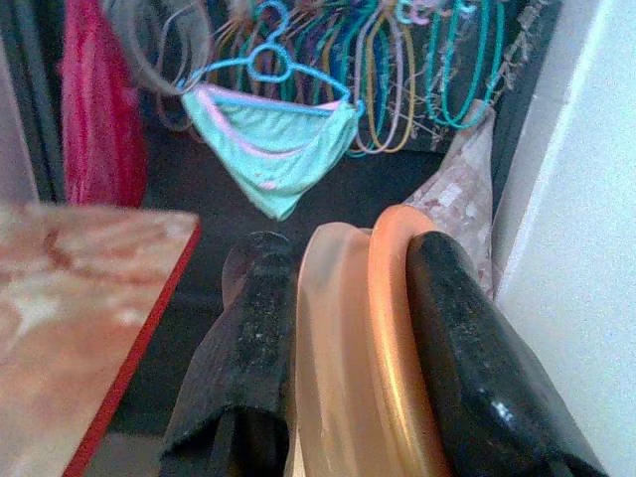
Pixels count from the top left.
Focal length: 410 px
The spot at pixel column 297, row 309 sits 3.3 inches from the camera.
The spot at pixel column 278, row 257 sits 3.4 inches from the camera.
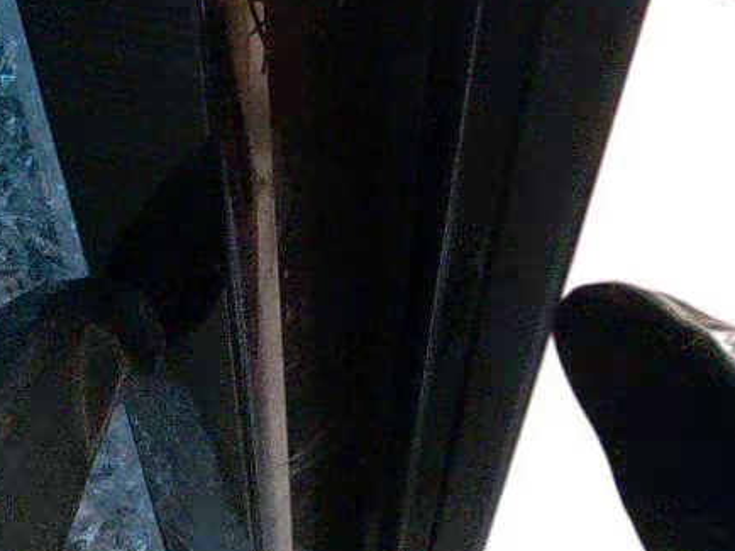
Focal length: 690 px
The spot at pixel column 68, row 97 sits 3.3 inches from the camera.
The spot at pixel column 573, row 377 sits 4.1 inches from the camera.
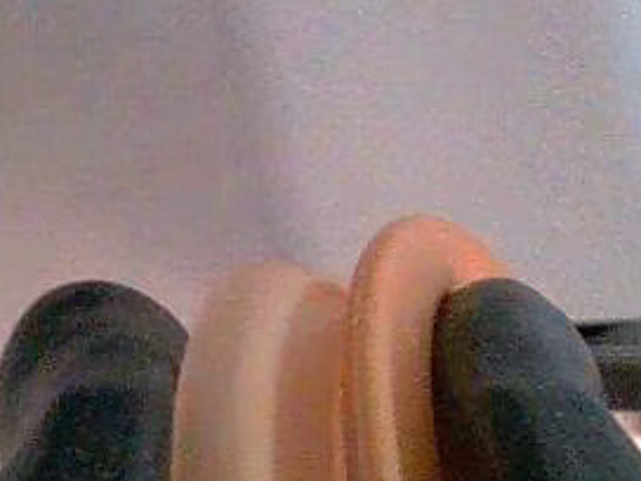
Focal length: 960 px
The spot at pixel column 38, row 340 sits 3.9 inches from the camera.
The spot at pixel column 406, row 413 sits 3.0 inches from the camera.
